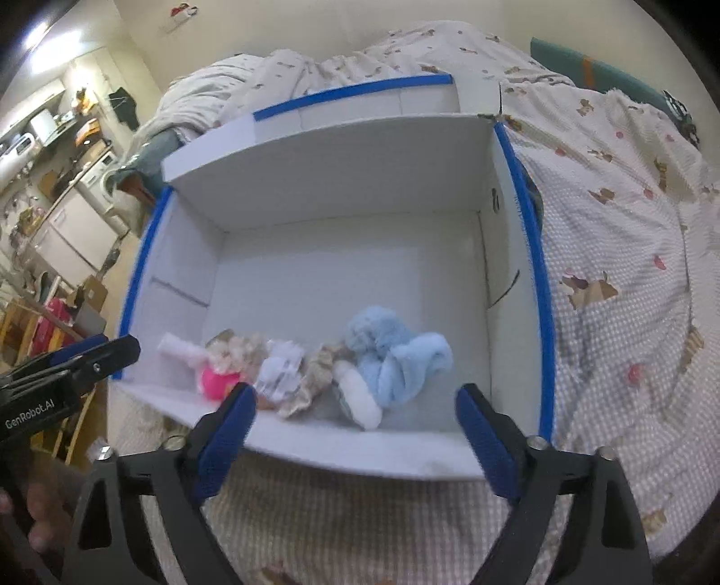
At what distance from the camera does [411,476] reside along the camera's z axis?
0.354ft

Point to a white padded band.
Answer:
[361,396]

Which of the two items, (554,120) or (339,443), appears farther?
(554,120)

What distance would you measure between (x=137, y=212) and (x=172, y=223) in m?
0.60

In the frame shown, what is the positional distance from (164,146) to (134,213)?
28.8 cm

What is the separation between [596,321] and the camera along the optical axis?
20.2 centimetres

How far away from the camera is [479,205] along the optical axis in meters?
0.25

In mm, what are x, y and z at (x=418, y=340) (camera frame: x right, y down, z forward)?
(42, 20, 187)

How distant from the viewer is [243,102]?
58.3 cm

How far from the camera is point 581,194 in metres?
0.27

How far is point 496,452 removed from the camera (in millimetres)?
70

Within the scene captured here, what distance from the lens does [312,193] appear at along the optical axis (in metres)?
0.27

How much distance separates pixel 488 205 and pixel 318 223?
0.19 metres

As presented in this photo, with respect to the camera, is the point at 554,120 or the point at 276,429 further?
the point at 554,120

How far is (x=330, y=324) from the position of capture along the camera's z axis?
0.875 feet

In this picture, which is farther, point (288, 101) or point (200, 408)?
point (288, 101)

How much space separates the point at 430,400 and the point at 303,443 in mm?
119

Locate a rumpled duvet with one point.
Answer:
(607, 189)

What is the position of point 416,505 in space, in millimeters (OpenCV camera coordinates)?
(45, 148, 172)
